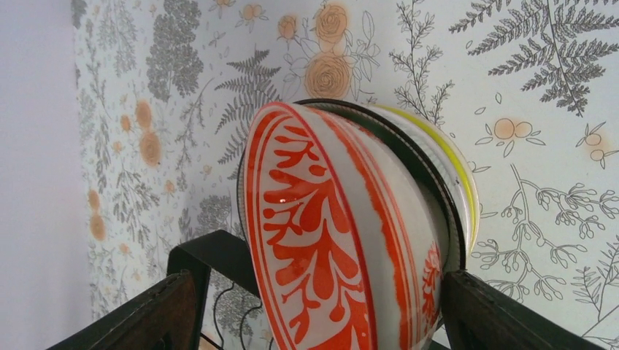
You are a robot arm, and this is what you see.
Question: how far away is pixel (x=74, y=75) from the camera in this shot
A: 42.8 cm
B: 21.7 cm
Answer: A

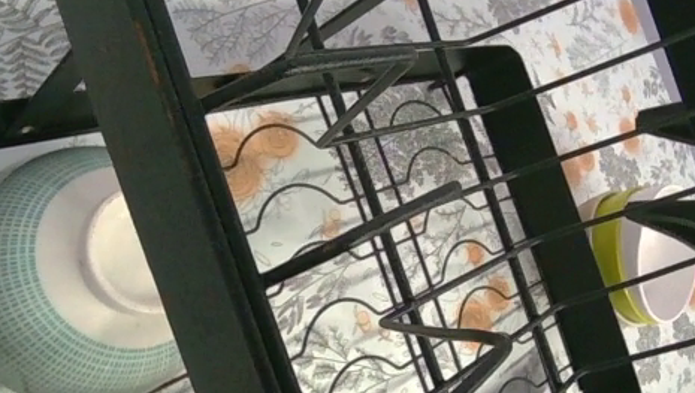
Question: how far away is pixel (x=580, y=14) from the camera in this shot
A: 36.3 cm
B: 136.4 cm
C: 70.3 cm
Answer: C

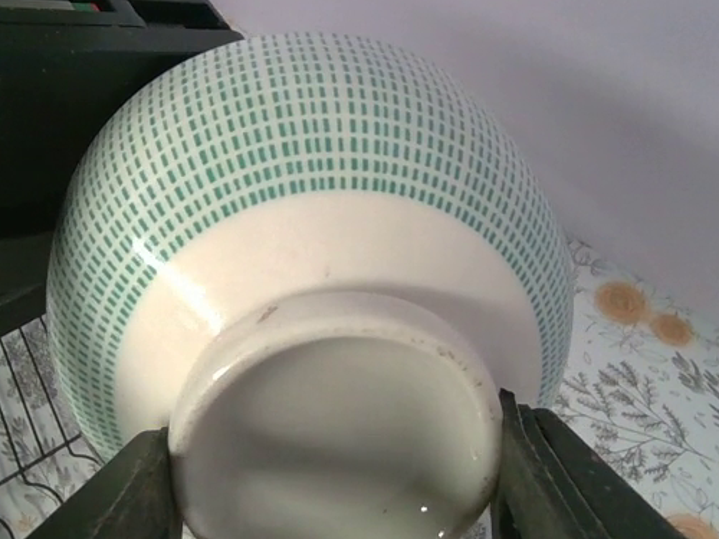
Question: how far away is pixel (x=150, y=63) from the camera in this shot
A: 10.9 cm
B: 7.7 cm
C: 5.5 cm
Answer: A

